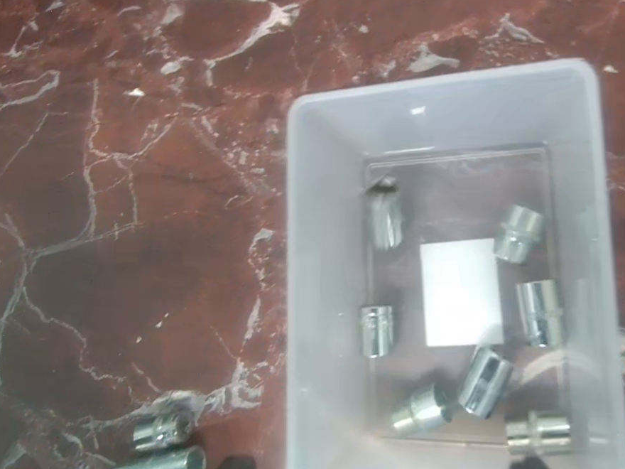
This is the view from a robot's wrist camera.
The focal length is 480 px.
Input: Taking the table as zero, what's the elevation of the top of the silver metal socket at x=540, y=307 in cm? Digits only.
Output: 1.7
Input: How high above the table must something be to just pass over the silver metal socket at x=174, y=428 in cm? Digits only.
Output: 1.6
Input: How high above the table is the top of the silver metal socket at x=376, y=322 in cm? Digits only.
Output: 1.7
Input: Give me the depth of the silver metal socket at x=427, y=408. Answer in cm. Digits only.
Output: 22.0
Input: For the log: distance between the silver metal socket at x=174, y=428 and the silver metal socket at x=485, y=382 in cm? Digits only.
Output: 15.9
